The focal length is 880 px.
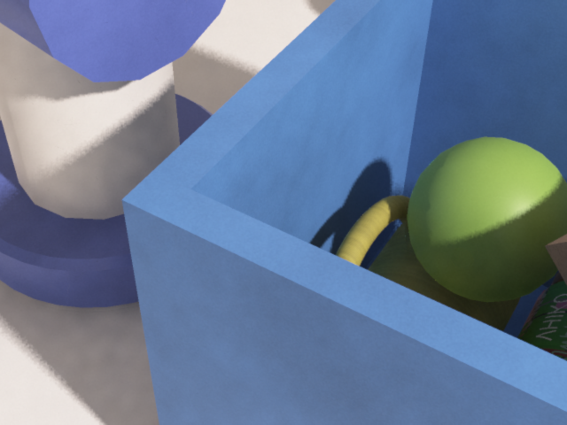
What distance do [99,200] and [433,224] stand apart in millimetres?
171

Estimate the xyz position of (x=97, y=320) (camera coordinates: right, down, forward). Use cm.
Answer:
(-9.0, 5.2, 42.8)

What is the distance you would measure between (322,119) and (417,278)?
86 mm

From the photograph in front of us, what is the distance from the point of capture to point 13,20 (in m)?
0.319

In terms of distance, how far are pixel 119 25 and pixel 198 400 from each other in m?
0.143

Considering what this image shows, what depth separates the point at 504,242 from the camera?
0.311 meters

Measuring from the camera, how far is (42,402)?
0.396 meters

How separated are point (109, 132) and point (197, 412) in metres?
0.144

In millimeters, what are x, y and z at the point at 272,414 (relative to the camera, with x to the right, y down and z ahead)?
(-3, 64, 277)

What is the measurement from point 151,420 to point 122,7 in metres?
0.179

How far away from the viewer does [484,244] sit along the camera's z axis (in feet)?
1.028

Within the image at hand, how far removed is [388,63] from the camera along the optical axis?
355mm

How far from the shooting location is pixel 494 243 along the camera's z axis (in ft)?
1.023

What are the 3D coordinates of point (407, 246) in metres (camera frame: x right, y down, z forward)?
(0.053, 0.015, 0.375)

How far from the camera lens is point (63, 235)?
419 millimetres

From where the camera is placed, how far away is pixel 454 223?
317 millimetres

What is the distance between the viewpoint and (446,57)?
388mm
